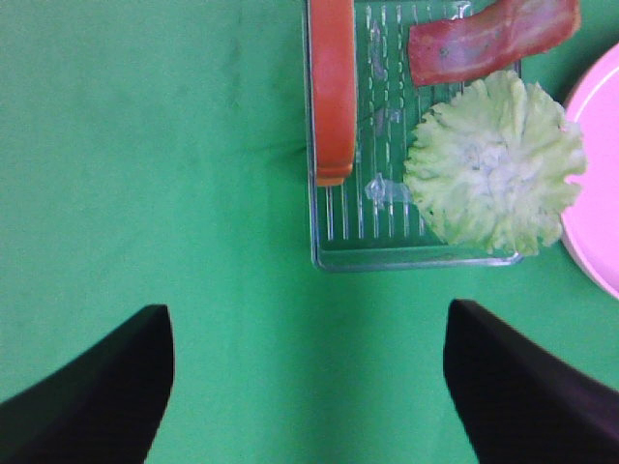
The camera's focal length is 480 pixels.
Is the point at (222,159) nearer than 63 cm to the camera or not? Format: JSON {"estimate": true}
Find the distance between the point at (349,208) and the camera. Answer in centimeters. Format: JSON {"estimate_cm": 33.5}
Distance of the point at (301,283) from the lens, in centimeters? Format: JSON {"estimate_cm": 33.4}
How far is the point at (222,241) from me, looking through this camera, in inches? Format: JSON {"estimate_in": 12.9}
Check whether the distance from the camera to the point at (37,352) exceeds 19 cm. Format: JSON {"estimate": true}
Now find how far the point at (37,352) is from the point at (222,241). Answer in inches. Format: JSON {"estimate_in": 5.6}
